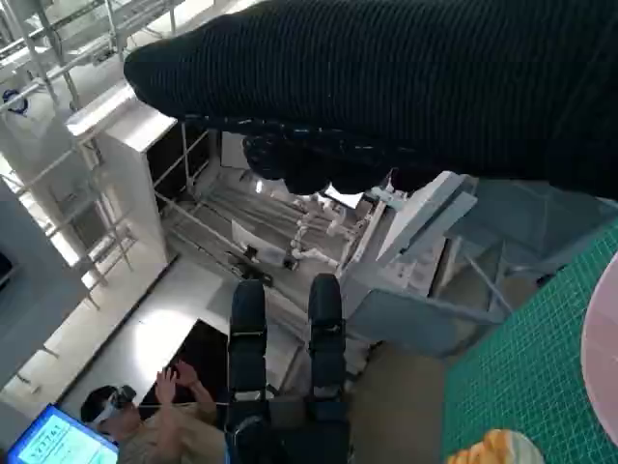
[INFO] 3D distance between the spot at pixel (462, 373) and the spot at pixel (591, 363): 0.3 metres.
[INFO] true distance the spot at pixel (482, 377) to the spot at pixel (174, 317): 3.9 metres.
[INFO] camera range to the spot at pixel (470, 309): 1.2 metres.
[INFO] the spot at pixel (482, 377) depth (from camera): 0.5 metres.
